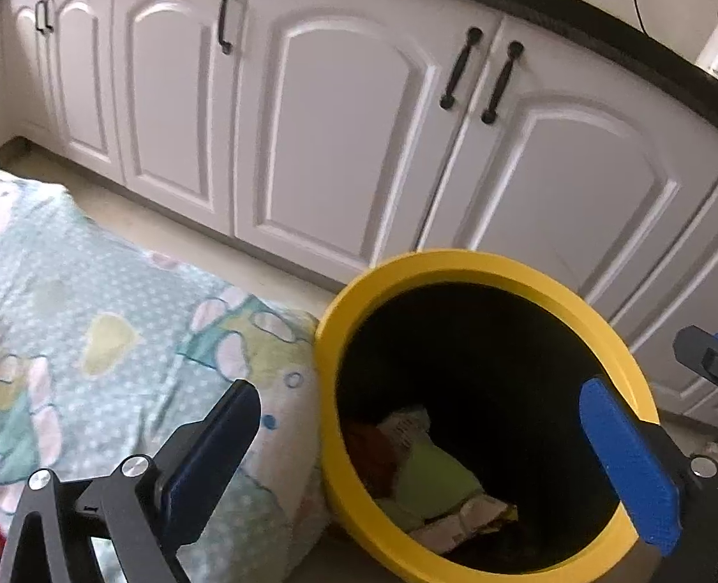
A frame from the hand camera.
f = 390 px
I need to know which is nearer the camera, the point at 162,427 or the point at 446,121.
That would be the point at 162,427.
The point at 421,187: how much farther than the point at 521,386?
It's 9.5 inches farther away.
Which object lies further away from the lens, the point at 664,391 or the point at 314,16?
The point at 664,391, it's more distant.
